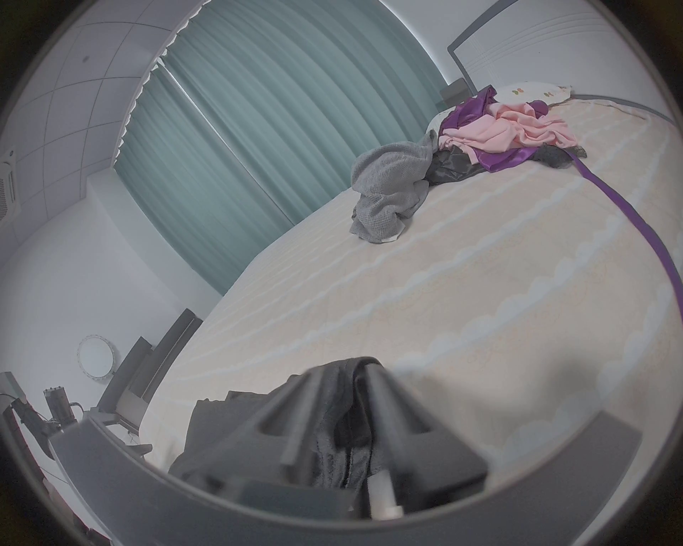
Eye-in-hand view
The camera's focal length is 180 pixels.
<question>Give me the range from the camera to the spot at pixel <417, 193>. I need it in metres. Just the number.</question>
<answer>0.304</answer>
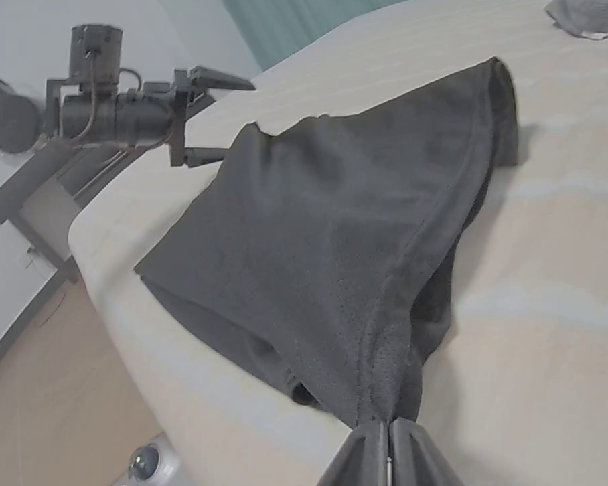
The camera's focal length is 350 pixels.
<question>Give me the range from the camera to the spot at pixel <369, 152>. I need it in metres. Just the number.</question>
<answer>0.222</answer>
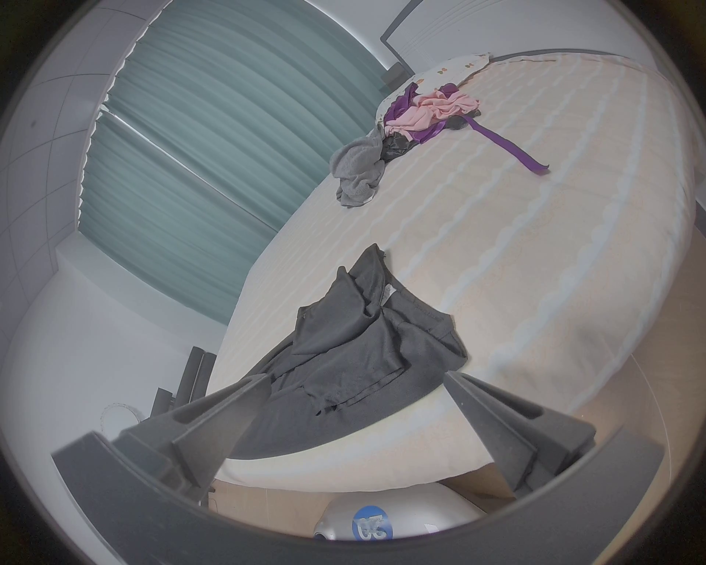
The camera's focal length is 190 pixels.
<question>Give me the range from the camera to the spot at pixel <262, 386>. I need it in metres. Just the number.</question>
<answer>0.081</answer>
